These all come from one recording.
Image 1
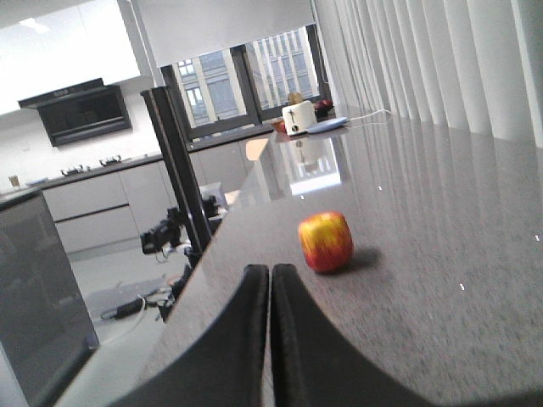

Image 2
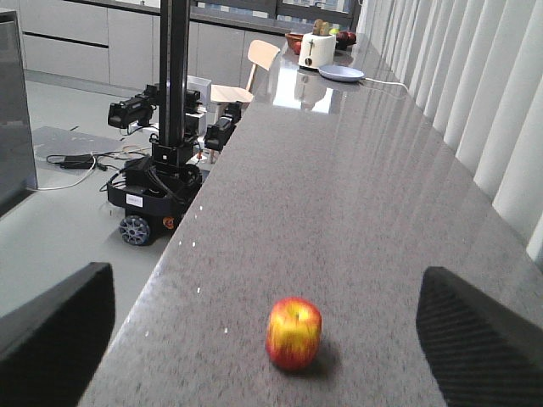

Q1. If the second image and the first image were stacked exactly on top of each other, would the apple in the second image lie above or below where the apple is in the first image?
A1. Below.

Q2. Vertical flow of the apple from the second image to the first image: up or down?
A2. Up.

